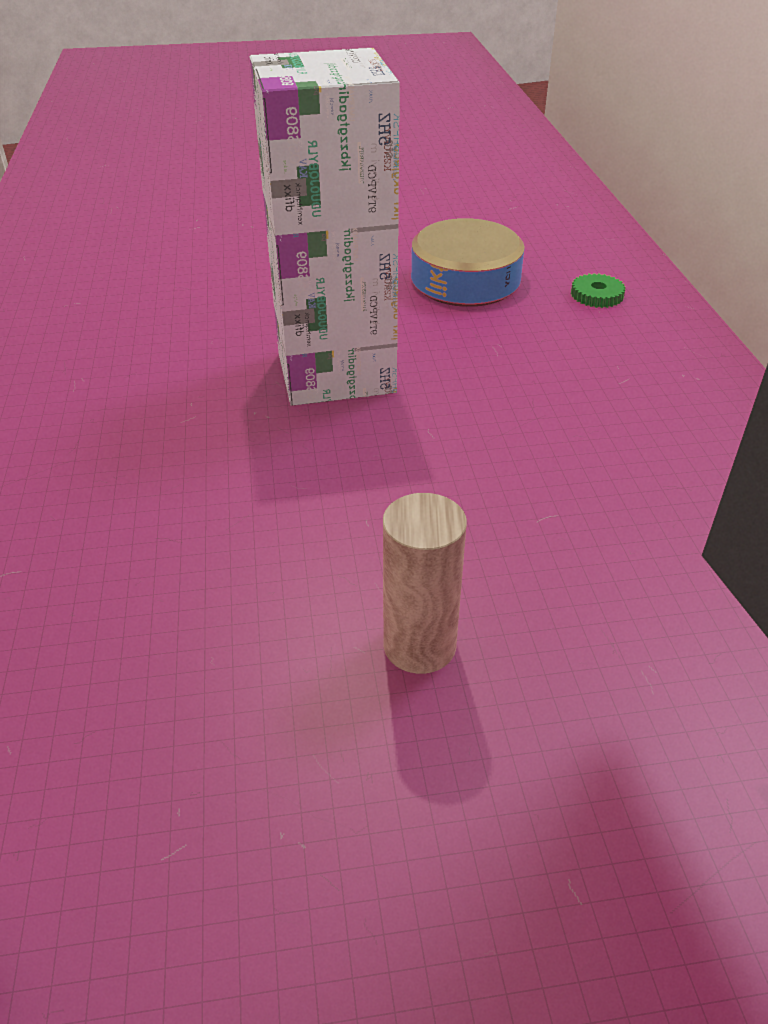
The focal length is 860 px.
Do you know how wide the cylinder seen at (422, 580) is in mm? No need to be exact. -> Approx. 33mm.
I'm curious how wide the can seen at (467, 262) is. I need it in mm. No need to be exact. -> Approx. 81mm.
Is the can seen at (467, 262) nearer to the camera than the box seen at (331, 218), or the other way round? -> The box.
